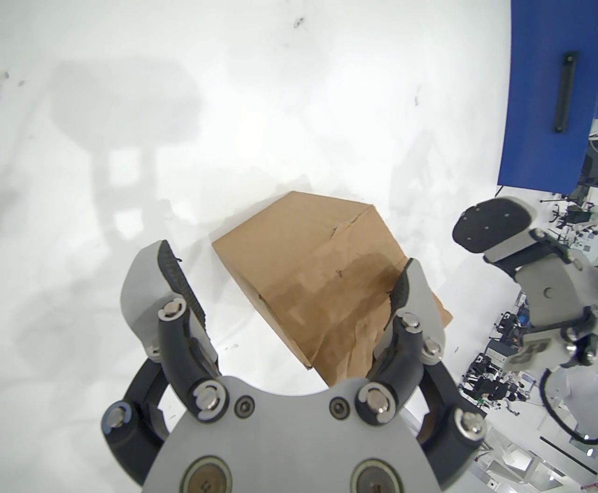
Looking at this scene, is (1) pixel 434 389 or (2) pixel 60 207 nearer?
(1) pixel 434 389

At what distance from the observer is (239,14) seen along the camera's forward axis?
0.415ft

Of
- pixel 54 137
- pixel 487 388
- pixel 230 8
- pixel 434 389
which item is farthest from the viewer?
pixel 487 388

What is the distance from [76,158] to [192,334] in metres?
0.115

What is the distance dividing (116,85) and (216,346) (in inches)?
7.64

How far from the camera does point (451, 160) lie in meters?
0.319

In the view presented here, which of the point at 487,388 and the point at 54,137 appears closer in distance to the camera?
the point at 54,137

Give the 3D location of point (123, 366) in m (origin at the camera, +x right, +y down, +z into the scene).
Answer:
(-0.122, 0.083, 0.156)

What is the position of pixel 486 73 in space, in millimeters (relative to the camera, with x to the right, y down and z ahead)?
(290, -266, 300)

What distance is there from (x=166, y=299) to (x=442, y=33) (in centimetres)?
36.6

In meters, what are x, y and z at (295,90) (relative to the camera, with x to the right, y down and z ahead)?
(0.003, -0.120, 0.161)

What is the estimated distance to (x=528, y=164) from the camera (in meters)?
0.434

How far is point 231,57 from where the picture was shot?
13.2cm

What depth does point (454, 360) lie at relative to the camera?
4229 mm

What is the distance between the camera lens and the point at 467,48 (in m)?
0.258

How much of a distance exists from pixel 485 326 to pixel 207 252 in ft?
21.980

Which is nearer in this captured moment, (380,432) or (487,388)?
(380,432)

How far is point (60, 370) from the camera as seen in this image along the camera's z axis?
133mm

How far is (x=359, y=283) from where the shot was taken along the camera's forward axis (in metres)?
0.111

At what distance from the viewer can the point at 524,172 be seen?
0.447 meters

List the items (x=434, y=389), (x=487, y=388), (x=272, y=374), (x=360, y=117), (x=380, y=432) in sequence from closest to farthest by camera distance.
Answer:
1. (x=380, y=432)
2. (x=434, y=389)
3. (x=360, y=117)
4. (x=272, y=374)
5. (x=487, y=388)

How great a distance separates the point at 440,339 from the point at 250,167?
151 mm

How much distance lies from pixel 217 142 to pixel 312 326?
12.8 cm
